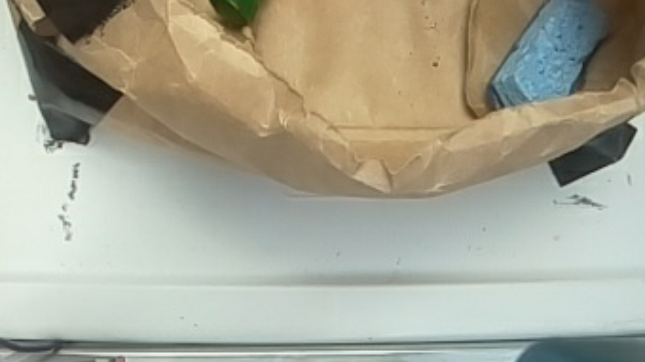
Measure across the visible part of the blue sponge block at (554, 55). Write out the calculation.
Real span: about 2.9 cm
Edge pixels: (524, 34), (580, 73)
Span in the image = sqrt((580 - 524)^2 + (73 - 34)^2) = 68 px
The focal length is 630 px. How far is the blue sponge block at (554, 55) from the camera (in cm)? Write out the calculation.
Distance = focal length * real span / span in the image = 630 * 2.9 / 68 = 26.9 cm
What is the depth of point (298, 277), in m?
0.284
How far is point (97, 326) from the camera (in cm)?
28.4
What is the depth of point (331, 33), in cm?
29.2
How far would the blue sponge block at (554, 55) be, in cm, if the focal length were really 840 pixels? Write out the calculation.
Distance = focal length * real span / span in the image = 840 * 2.9 / 68 = 35.8 cm
